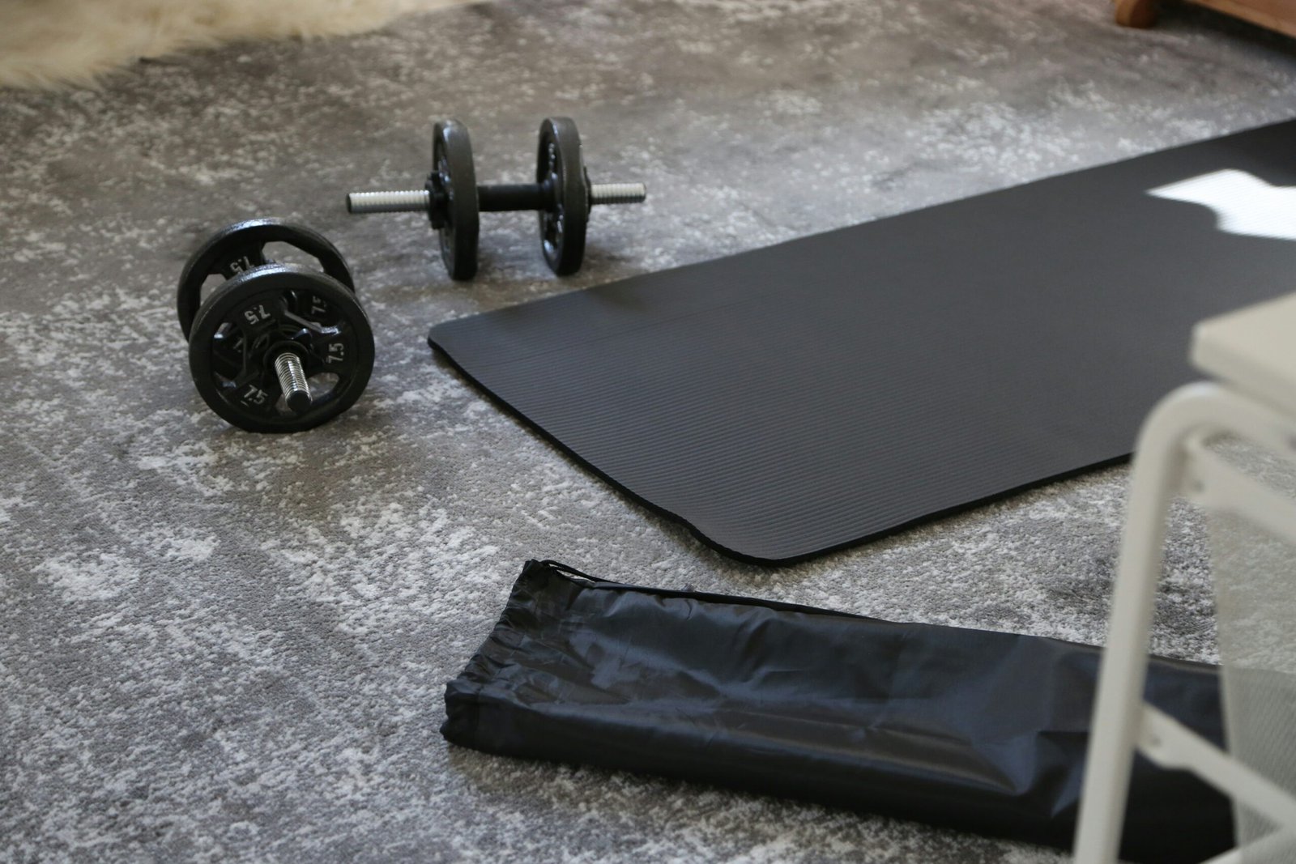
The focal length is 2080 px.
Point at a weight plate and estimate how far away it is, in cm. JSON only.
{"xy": [275, 332], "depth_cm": 225.9}
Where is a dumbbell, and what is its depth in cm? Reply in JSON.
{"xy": [473, 200], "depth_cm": 253.1}
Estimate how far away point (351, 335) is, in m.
2.293
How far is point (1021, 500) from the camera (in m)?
2.237
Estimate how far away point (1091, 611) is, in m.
2.086
